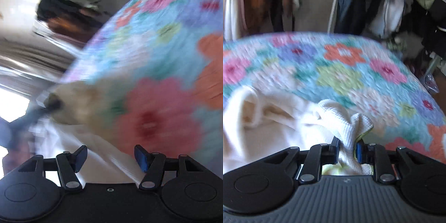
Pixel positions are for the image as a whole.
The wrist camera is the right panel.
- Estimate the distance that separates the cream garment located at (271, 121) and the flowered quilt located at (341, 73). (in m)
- Around 0.264 meters, point to point.
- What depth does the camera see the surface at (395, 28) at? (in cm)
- I'd say 91.6 centimeters.
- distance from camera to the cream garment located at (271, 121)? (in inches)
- It's 10.2 inches away.
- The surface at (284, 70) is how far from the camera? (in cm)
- I'd estimate 39.5 centimeters.
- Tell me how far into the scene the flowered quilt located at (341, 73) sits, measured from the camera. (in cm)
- It's 42.4 centimeters away.
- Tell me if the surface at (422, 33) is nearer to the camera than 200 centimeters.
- yep
